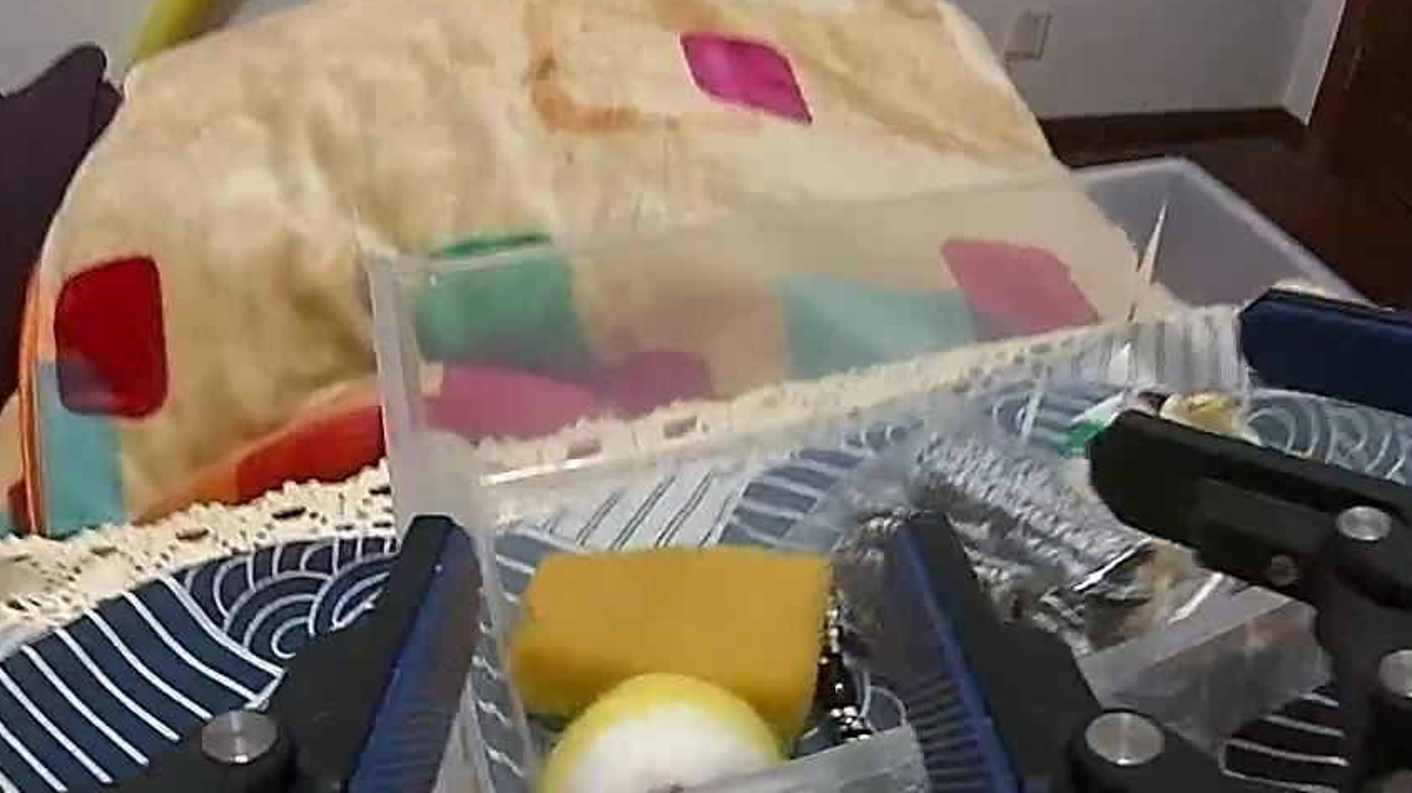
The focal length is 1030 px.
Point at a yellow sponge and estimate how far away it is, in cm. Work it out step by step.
Position in the image: (734, 616)
Endpoints: (520, 621), (819, 650)
Apparent span = √((819 - 520)² + (650 - 621)²) = 300 px
Real span ≈ 6.3 cm
Depth = focal length × real span / apparent span = 1030 × 6.3 / 300 = 21.6 cm
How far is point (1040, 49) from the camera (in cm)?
183.3
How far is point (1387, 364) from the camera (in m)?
0.145
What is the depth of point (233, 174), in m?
0.553
